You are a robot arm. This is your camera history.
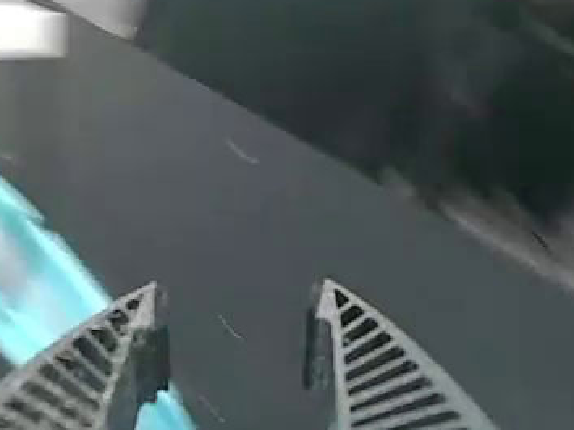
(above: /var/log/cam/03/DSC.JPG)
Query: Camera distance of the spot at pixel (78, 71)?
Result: Approximately 574 mm.
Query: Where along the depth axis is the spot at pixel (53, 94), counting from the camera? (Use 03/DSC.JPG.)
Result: Maybe 548 mm.
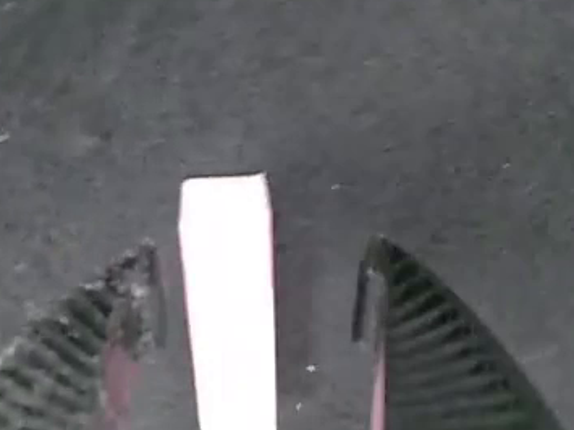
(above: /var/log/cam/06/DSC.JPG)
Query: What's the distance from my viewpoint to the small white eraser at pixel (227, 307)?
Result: Roughly 143 mm.
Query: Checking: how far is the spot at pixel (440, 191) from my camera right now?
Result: Roughly 153 mm from the viewpoint.
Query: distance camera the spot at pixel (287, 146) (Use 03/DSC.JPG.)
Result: Looks like 565 mm.
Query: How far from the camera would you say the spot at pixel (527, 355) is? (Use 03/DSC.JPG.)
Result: 473 mm or so.
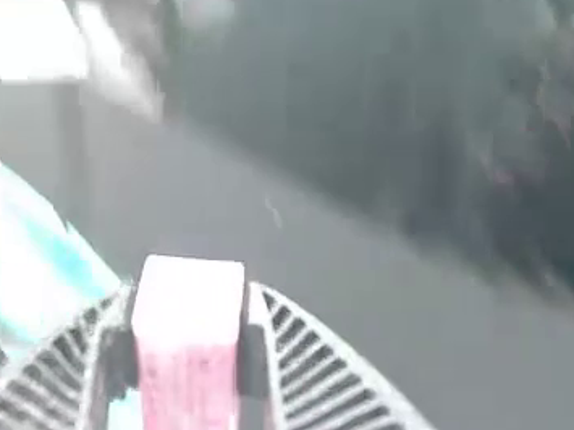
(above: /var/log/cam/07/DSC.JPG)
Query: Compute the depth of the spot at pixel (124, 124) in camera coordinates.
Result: Roughly 671 mm.
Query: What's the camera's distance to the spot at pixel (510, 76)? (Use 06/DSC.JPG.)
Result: Close to 143 mm.
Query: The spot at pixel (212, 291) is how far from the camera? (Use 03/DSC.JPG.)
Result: 449 mm, roughly.
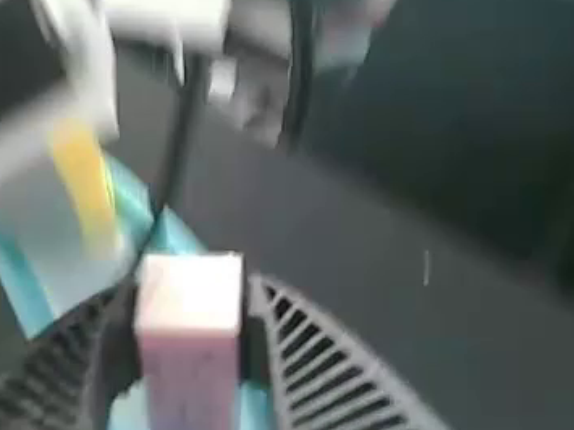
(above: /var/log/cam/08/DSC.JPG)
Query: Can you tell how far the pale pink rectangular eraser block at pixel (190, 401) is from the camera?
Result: It's 130 mm away.
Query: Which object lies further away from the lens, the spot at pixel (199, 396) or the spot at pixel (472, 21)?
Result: Looks like the spot at pixel (472, 21).
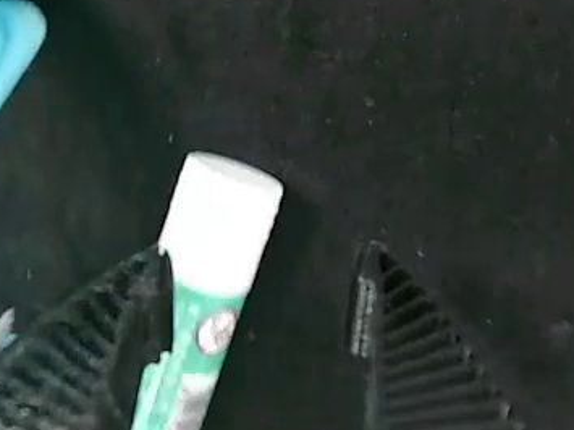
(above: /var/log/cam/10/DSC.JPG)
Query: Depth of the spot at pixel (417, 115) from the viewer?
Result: About 147 mm.
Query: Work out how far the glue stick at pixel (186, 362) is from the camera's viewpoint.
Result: The camera is 136 mm from the glue stick at pixel (186, 362).
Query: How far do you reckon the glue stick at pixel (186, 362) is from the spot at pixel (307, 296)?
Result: Close to 34 mm.
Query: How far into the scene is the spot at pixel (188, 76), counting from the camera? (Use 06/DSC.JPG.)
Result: Estimated at 138 mm.
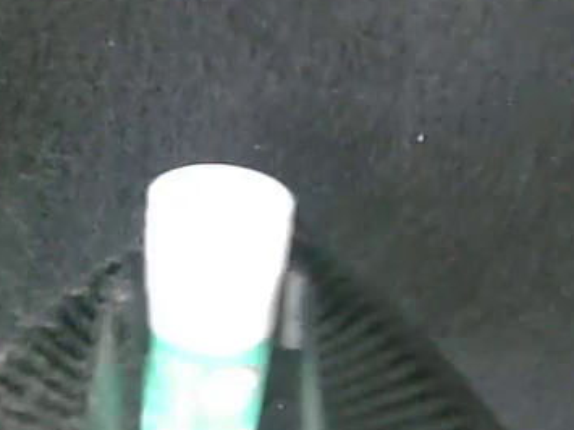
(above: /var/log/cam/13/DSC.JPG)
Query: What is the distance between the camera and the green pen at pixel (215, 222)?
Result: About 120 mm.
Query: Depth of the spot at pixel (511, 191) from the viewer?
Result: It's roughly 149 mm from the lens.
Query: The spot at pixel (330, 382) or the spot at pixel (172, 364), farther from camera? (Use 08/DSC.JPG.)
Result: The spot at pixel (172, 364) is the more distant one.
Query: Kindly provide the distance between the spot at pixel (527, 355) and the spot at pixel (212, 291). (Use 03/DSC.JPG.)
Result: It comes to 198 mm.
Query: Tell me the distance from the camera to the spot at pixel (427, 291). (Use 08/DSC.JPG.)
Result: 477 mm.
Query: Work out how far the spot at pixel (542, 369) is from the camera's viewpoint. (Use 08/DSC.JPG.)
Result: Approximately 437 mm.
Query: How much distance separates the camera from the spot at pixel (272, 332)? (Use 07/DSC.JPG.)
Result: About 114 mm.
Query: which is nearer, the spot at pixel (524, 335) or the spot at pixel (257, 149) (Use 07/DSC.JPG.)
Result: That would be the spot at pixel (524, 335).
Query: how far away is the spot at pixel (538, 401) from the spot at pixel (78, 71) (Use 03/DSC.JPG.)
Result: Looks like 404 mm.
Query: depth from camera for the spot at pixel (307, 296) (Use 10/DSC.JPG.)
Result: I'd estimate 158 mm.
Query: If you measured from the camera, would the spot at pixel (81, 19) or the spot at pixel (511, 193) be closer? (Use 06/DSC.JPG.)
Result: The spot at pixel (81, 19), by the look of it.
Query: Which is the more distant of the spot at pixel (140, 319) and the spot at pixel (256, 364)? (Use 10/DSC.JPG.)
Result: Farther: the spot at pixel (256, 364)
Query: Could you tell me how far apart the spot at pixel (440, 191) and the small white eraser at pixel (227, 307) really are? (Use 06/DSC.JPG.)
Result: 50 mm
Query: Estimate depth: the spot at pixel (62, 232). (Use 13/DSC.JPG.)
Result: The depth is 140 mm.
